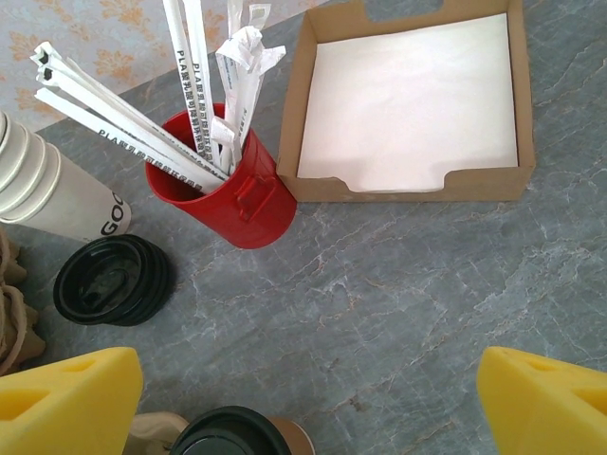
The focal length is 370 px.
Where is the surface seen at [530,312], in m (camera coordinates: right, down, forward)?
(0.172, 0.068, 0.283)

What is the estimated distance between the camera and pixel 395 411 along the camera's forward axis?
28.7cm

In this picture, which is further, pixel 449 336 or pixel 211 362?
pixel 211 362

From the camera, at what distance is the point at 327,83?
41.1 cm

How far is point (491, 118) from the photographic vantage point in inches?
13.17

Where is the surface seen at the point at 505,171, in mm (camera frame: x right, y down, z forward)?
(147, -40, 273)

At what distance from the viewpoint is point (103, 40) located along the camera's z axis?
1.585ft

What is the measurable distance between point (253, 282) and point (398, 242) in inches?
5.71

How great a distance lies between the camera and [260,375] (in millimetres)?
330

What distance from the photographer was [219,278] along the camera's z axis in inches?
14.95

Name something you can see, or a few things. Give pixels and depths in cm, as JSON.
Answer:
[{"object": "straw pot", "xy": [238, 204], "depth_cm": 29.6}, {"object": "napkin box", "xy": [493, 183], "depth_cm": 29.1}]

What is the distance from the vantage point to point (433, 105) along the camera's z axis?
0.359 meters

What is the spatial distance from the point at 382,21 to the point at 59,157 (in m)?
0.365

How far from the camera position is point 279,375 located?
32.5 cm

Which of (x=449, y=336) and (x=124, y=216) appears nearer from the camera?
(x=449, y=336)

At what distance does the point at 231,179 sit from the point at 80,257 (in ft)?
0.659

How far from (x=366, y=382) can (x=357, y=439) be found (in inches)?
1.67
